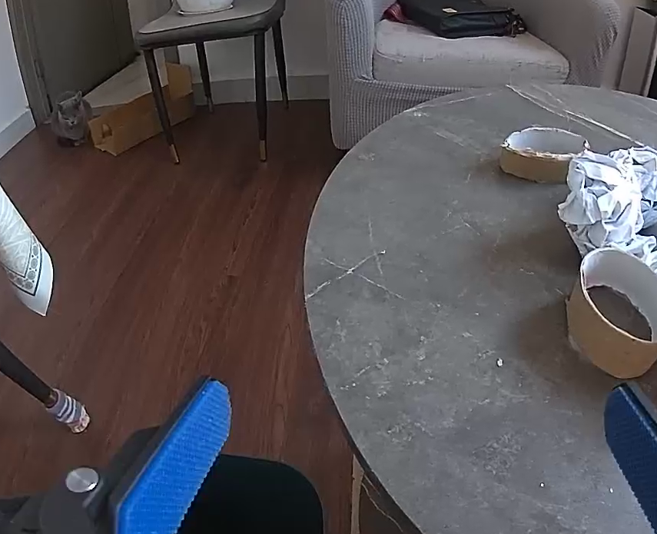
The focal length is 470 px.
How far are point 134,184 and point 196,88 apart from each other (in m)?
0.559

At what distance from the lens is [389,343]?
182 mm

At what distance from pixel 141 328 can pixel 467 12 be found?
109.4 centimetres

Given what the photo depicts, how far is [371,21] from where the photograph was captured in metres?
0.947

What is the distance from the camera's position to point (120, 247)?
3.681 feet

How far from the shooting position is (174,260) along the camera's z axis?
106.5 cm

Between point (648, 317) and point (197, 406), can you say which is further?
point (648, 317)

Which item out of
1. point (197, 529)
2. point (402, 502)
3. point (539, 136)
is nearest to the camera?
point (402, 502)

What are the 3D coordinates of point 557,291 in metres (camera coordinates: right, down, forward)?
(0.102, 0.012, 0.194)

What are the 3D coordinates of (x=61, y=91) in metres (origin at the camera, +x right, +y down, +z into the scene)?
(-1.391, -0.843, 1.995)

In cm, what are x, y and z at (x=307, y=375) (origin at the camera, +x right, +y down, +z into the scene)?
(-3.9, 18.5, 80.1)

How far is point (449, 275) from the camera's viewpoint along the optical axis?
8.20 inches

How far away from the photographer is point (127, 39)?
2409 millimetres

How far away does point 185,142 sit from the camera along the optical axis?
153.4 cm

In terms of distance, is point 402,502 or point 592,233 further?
point 592,233

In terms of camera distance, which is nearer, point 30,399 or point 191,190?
point 30,399

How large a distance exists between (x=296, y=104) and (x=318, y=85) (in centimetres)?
10.5

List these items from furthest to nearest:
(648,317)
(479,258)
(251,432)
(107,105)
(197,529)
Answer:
(107,105), (251,432), (197,529), (479,258), (648,317)

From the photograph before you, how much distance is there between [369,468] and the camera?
144mm

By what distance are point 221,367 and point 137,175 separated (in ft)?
2.763

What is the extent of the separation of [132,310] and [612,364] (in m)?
0.959

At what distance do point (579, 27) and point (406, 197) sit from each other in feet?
3.313

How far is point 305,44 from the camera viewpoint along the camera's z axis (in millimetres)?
1568
